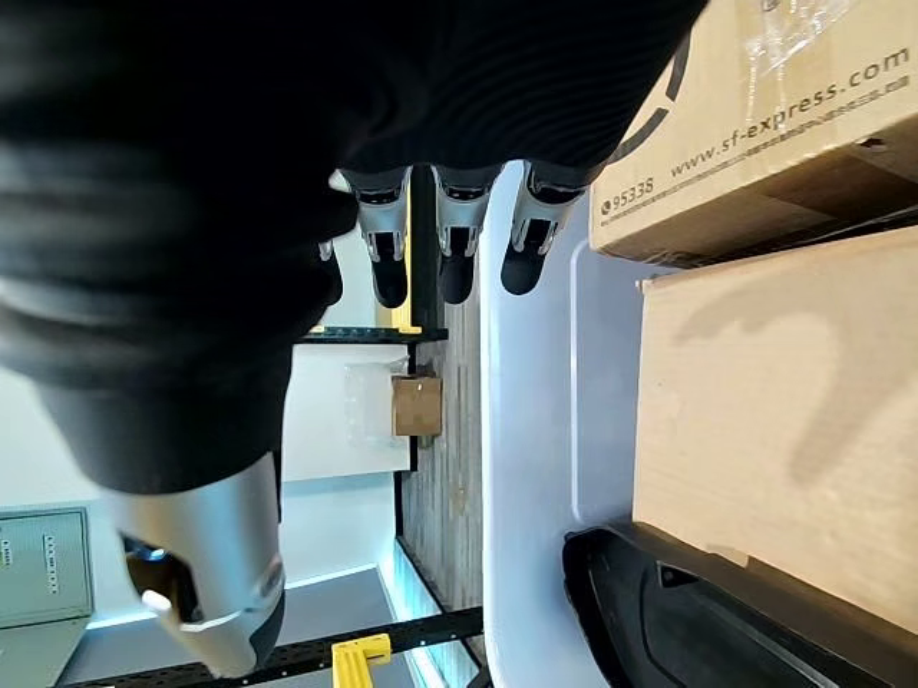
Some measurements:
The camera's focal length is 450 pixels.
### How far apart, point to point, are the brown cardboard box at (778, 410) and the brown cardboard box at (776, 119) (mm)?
148 millimetres.

